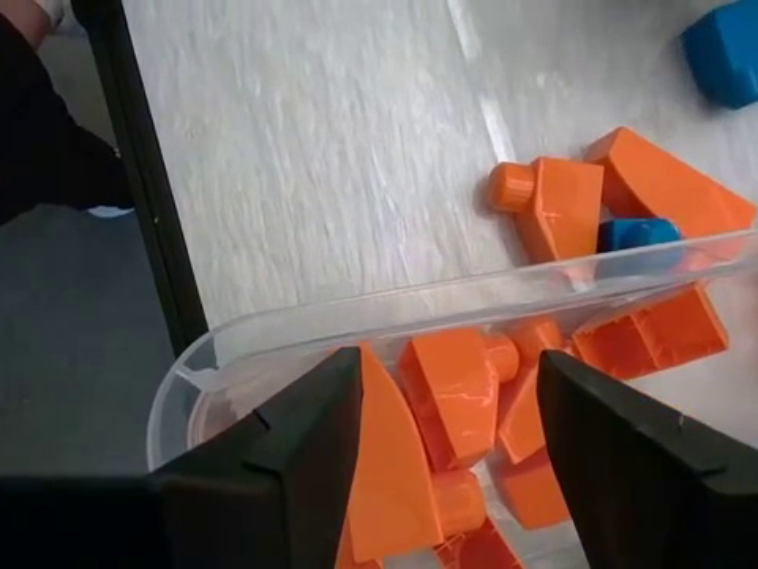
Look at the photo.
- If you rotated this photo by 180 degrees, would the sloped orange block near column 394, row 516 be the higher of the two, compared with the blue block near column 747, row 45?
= yes
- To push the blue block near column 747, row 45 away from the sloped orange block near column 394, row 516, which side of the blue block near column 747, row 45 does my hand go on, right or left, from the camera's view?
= left
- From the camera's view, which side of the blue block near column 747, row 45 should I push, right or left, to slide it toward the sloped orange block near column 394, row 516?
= right
